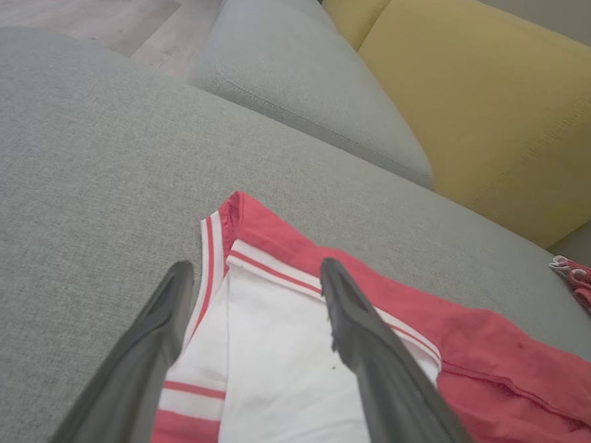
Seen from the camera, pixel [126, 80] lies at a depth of 0.328 m.
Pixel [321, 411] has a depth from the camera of 0.163 m.
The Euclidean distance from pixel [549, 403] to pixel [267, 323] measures 0.241 m.
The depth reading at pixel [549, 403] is 0.258 m.
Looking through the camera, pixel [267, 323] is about 0.186 m away.
